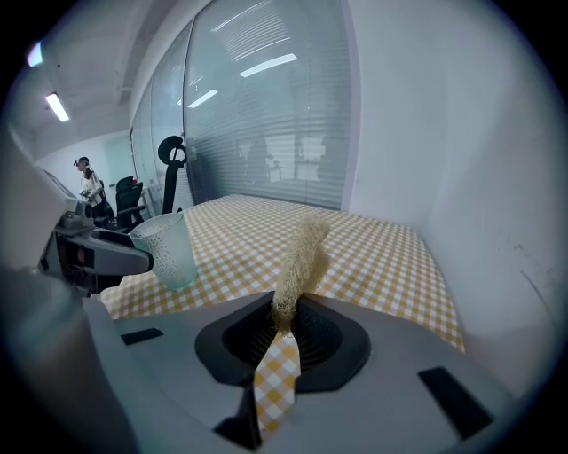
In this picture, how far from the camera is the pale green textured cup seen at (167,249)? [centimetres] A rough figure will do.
14 centimetres, roughly.

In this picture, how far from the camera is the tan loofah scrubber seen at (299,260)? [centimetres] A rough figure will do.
10 centimetres, roughly.

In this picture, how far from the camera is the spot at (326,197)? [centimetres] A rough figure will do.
47 centimetres, roughly.

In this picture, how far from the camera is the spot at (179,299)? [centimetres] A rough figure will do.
15 centimetres, roughly.

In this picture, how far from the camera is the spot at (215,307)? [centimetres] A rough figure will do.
7 centimetres, roughly.

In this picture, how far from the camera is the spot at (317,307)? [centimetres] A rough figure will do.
7 centimetres, roughly.

